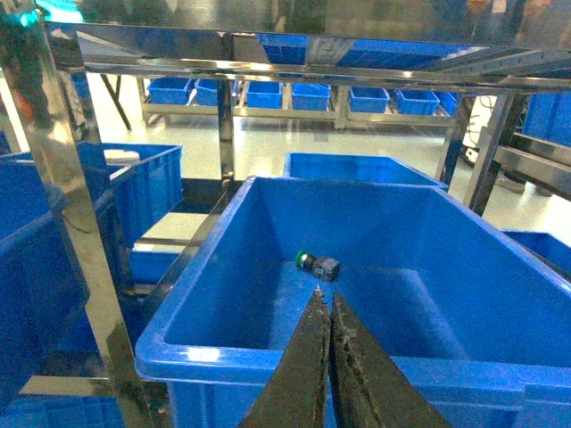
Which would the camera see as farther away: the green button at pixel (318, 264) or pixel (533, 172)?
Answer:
pixel (533, 172)
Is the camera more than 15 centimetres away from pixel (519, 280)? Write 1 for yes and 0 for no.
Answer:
1
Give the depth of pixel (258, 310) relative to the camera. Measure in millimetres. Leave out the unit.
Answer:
559
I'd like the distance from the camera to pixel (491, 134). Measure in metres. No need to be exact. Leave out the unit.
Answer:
0.97
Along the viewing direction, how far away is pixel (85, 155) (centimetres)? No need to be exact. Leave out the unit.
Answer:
29
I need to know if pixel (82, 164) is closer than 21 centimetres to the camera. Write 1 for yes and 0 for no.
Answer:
0
